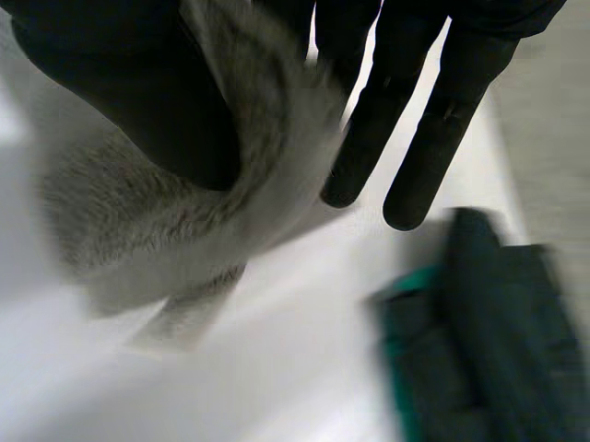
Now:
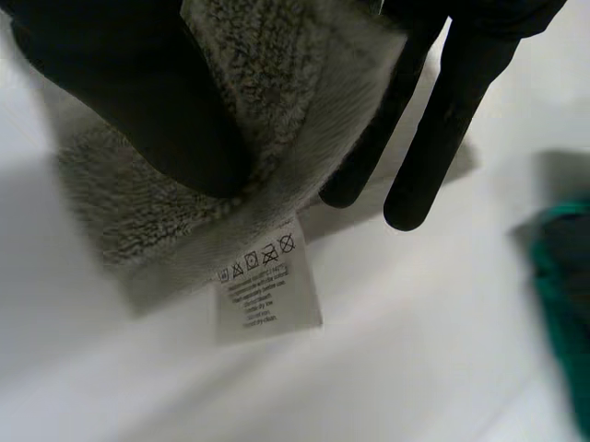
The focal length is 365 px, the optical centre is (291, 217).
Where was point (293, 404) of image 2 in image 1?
out of view
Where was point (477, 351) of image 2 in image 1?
[322, 413]
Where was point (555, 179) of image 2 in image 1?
[412, 246]
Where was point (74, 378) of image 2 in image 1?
out of view
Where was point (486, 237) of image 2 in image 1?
[339, 306]
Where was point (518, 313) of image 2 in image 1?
[365, 375]
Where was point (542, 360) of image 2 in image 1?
[383, 415]
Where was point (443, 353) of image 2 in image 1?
[289, 418]
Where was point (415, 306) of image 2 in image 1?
[263, 376]
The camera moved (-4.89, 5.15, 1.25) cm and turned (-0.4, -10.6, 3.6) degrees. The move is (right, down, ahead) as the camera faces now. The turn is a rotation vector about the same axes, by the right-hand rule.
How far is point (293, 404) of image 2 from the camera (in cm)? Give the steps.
Match in image 1: out of view, so can't triangulate
Depth by eye ≈ 21.8 cm
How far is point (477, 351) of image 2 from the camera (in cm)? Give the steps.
Match in image 1: (322, 413)
Lens distortion: small
With the camera's turn undone = (322, 413) rotated by (0.4, 10.6, -3.6) degrees = (404, 412)
Parallax in x = 404 − 477 = -73 px
Pixels from centre = 404 − 291 = 113 px
Depth = (focal length × move right − pixels from centre × move ahead) ÷ parallax = (365 × (-4.89) − 113 × 1.25) ÷ (-73) = (-1784.85 − 141.25) ÷ (-73) = -1926.1 ÷ (-73) = 26.4 cm
